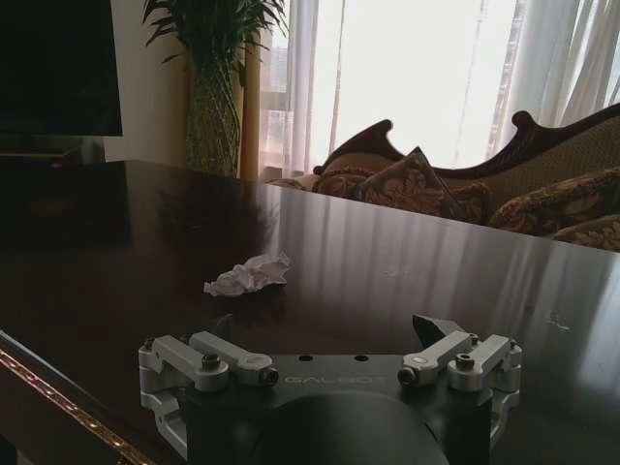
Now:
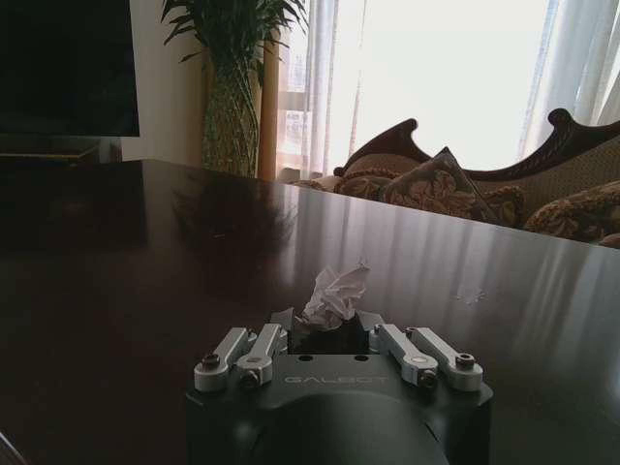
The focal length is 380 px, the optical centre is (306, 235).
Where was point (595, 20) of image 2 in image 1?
[556, 29]
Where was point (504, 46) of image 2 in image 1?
[474, 50]
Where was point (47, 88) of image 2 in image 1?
[29, 88]
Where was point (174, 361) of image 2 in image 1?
[157, 315]
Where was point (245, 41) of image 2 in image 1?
[226, 43]
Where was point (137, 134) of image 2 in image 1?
[119, 133]
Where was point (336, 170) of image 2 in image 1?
[316, 168]
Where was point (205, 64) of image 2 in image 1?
[188, 64]
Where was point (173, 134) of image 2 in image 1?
[156, 133]
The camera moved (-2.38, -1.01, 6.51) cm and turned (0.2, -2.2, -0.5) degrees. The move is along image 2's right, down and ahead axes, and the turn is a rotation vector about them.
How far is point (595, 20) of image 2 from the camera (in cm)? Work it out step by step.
Match in image 1: (556, 29)
Lens distortion: small
With the camera's turn undone = (556, 29) rotated by (-0.2, 2.2, 0.5) degrees = (579, 28)
Shift in x = 579 - 595 = -16 px
Pixels from centre = 579 - 306 = 273 px
Depth = (focal length * move right - pixels from centre * move ahead) / shift = (380 * (-2.38) - 273 * 6.51) / (-16) = (-904.4 - 1777.23) / (-16) = -2681.63 / (-16) = 167.6 cm
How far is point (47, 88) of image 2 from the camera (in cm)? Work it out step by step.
Match in image 1: (29, 88)
Lens distortion: small
With the camera's turn undone = (29, 88) rotated by (-0.2, 2.2, 0.5) degrees = (52, 91)
Shift in x = 52 - 47 = 5 px, too small to triangulate
Depth by eye ~ 187.7 cm
